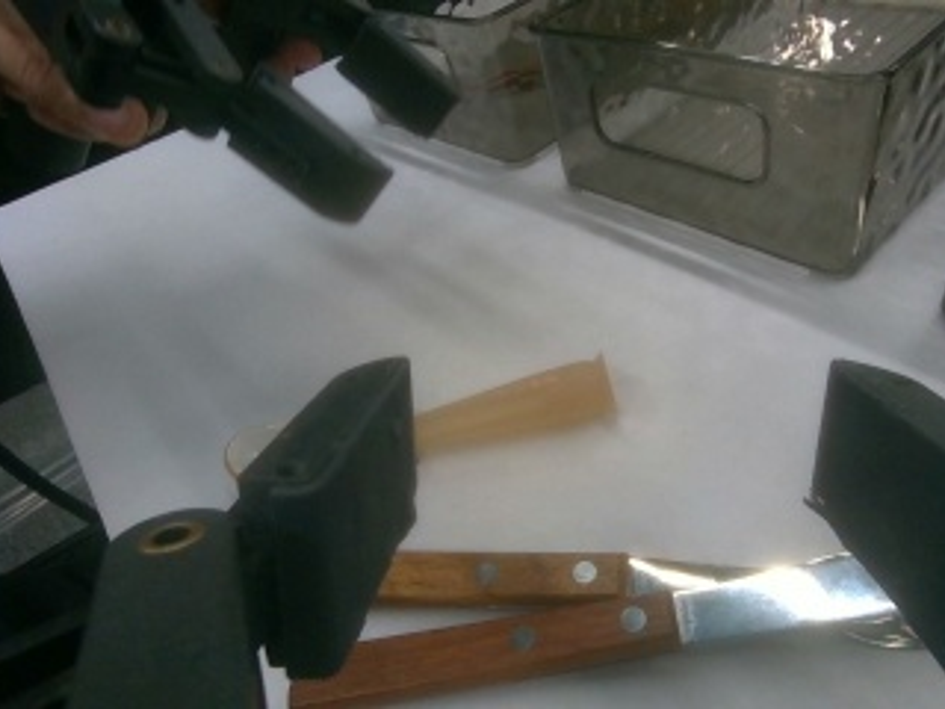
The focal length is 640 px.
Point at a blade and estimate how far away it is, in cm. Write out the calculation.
Location: (825, 592)
Edges: (778, 567), (787, 628)
Apparent span = √((787 − 778)² + (628 − 567)²) = 62 px
Actual span ≈ 1.3 cm
Distance = focal length × actual span ÷ apparent span = 640 × 1.3 ÷ 62 = 13.4 cm
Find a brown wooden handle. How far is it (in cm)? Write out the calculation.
Location: (435, 577)
Edges: (503, 553), (503, 604)
Apparent span = 604 − 553 = 51 px
Actual span ≈ 1.3 cm
Distance = focal length × actual span ÷ apparent span = 640 × 1.3 ÷ 51 = 16.3 cm
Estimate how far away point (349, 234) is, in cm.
33.0
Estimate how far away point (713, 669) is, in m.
0.153
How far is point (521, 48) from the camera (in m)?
0.307
